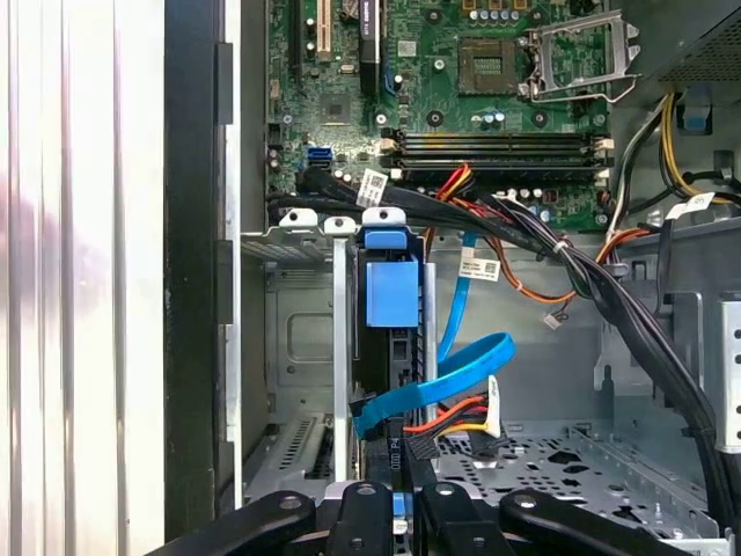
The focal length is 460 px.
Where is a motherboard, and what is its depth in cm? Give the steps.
Location: (408, 89)
Edges: (269, 115), (608, 115)
Apparent span = 608 − 269 = 339 px
Physical span ≈ 24.3 cm
Depth = focal length × physical span ÷ apparent span = 460 × 24.3 ÷ 339 = 33.0 cm
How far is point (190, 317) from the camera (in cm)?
16.7
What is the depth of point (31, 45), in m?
0.343
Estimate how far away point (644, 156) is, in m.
0.335
